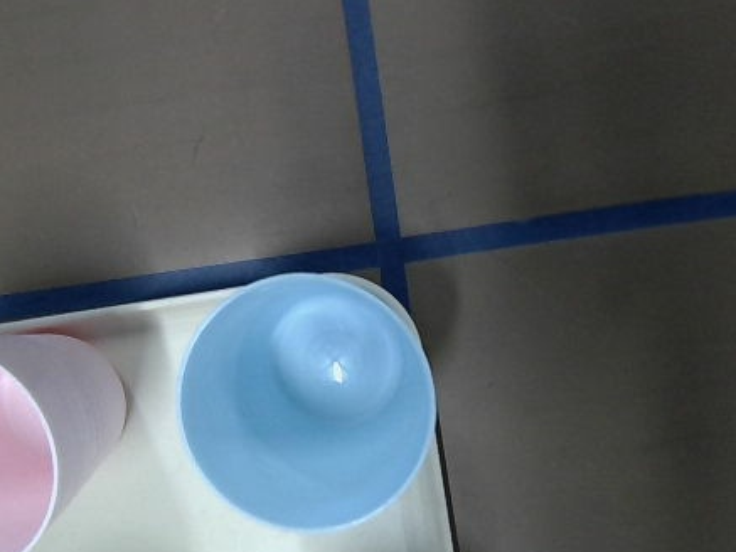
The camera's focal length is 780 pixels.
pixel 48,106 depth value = 31 cm
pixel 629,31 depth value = 29 cm
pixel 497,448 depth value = 31 cm
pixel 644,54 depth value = 29 cm
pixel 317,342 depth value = 30 cm
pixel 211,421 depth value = 24 cm
